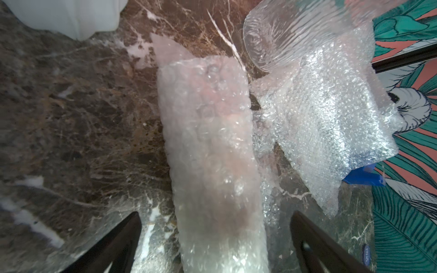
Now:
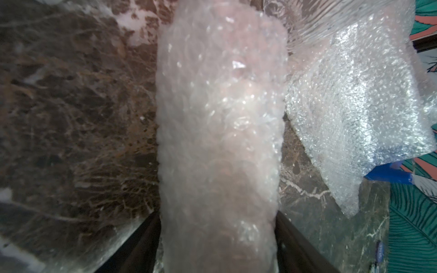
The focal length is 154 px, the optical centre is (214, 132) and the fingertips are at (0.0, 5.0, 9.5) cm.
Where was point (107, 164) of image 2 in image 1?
[116, 160]
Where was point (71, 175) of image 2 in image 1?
[88, 168]
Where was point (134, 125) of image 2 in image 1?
[138, 130]
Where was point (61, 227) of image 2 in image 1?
[78, 210]
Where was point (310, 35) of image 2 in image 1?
[280, 59]
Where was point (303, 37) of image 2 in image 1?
[276, 61]
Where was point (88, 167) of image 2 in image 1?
[101, 162]
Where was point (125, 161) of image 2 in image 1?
[130, 158]
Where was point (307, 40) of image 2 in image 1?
[278, 63]
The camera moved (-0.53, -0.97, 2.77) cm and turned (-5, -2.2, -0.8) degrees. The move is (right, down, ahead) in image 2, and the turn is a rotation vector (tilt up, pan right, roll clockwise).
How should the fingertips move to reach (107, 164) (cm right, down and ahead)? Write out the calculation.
Match in image 1: (116, 160)
Lens distortion: small
Corrected for the turn = (116, 160) rotated by (5, 2.2, 0.8) degrees = (125, 145)
Disparity in y = 145 − 164 = -19 px
Pixels from centre = 145 − 132 = 13 px
Depth = (focal length × move down − pixels from centre × move ahead) ÷ disparity = (154 × (-0.97) − 13 × 2.77) ÷ (-19) = (-149.38 − 36.01) ÷ (-19) = -185.39 ÷ (-19) = 9.8 cm
Right of the camera = (x − centre x) × depth ÷ focal length = (107 − 214) × 9.8 ÷ 154 = -6.8 cm
Down from the camera = (y − centre y) × depth ÷ focal length = (164 − 132) × 9.8 ÷ 154 = 2.0 cm
From the fingertips = (right, down, depth) − fingertips = (-6.8, 2.0, 9.8) − (0.0, 5.0, 9.5) = (-6.8, -3.0, 0.3) cm
Between the fingers? no
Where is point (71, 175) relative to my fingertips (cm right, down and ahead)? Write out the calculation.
Match in image 1: (88, 168)
Lens distortion: small
Corrected for the turn = (88, 168) rotated by (5, 2.2, 0.8) degrees = (99, 152)
Disparity in x = 99 − 71 = 28 px
Pixels from centre = 99 − 214 = -115 px
Depth = (focal length × move right − pixels from centre × move ahead) ÷ disparity = (154 × (-0.53) − (-115) × 2.77) ÷ 28 = (-81.62 − (-318.55)) ÷ 28 = 236.93 ÷ 28 = 8.5 cm
Right of the camera = (x − centre x) × depth ÷ focal length = (71 − 214) × 8.5 ÷ 154 = -7.9 cm
Down from the camera = (y − centre y) × depth ÷ focal length = (175 − 132) × 8.5 ÷ 154 = 2.4 cm
From the fingertips = (right, down, depth) − fingertips = (-7.9, 2.4, 8.5) − (0.0, 5.0, 9.5) = (-7.9, -2.6, -1.0) cm
Between the fingers? no
